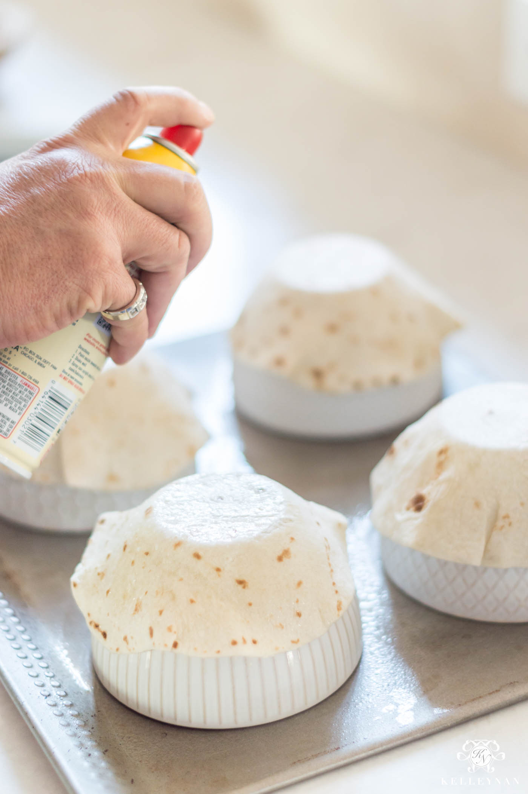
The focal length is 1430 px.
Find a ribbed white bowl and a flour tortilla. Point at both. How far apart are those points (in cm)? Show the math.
Ribbed white bowl: pixel (232, 680), depth ≈ 71.7 cm
Flour tortilla: pixel (214, 571), depth ≈ 72.1 cm
Gap across the image ≈ 5.5 cm
Depth gap = 72.1 - 71.7 = 0.4 cm
Distance = √(gap across the image² + depth gap²) = √(5.5² + 0.4²) = 5.5 cm
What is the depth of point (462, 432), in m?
0.801
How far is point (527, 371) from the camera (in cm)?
104.2
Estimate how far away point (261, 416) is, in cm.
99.5
